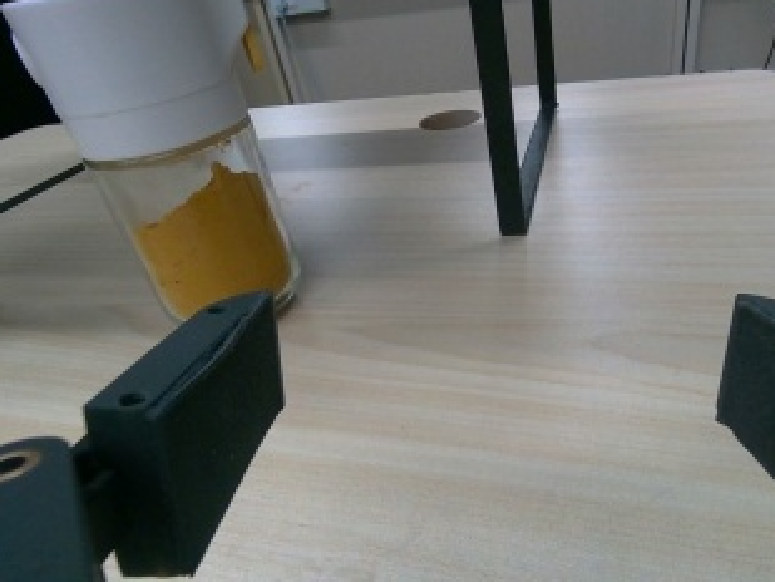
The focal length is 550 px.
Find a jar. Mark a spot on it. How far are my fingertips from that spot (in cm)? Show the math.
Where the fingertips would meet: pixel (491, 323), depth ≈ 11.2 cm
Jar: pixel (191, 201), depth ≈ 23.8 cm
Ahead = object depth - fingertip depth = 23.8 - 11.2 = 12.6 cm
Right of the fingertips ≈ -12.1 cm
Down from the fingertips ≈ -4.4 cm
Total distance = √(ahead² + right² + down²) = √(12.6² + (-12.1)² + (-4.4)²) = 18.0 cm
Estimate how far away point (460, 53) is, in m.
1.53
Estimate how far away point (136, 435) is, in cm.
6.2
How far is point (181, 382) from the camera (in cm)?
6.8
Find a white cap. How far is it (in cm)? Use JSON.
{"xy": [126, 46], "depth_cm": 20.0}
